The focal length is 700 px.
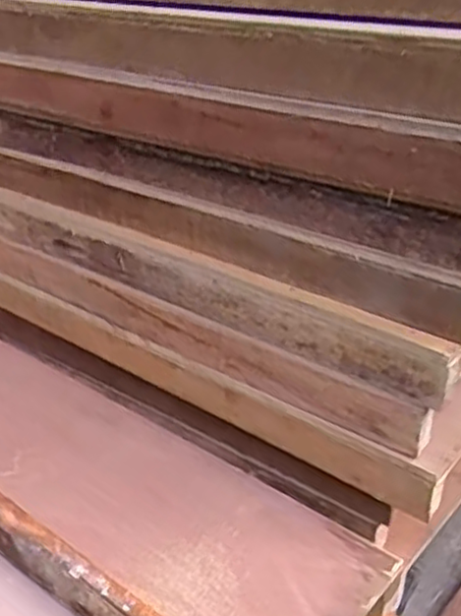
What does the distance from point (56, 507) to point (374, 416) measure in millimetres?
396

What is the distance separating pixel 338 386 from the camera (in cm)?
78.9

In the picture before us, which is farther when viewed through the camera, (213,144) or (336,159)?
(213,144)

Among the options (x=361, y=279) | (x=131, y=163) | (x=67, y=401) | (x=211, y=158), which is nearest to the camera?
(x=361, y=279)

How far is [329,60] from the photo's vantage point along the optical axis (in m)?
0.70

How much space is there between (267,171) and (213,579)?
1.484 feet

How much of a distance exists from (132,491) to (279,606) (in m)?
0.25

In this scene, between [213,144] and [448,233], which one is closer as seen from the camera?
[448,233]

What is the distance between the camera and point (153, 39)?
2.730 ft

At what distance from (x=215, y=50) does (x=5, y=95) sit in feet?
1.23

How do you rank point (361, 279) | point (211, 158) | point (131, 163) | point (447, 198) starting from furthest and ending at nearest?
point (131, 163) > point (211, 158) > point (361, 279) > point (447, 198)

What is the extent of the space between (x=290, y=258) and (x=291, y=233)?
0.03m

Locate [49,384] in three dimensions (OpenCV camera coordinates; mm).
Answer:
(-293, 124, 1122)

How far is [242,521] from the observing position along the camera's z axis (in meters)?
0.82

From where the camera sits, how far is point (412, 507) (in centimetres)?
77.9

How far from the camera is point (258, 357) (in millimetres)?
853

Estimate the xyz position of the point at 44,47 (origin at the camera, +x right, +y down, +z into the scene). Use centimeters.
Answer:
(-24.4, -33.9, 94.4)

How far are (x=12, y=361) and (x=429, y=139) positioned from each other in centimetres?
79.4

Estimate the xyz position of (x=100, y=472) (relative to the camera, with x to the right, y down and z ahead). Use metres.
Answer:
(-0.172, 0.219, 0.914)

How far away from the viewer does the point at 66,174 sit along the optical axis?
1006 millimetres

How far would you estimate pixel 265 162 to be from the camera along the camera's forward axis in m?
0.79

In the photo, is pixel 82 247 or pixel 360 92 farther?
pixel 82 247

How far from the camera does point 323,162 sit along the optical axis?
74.0 centimetres
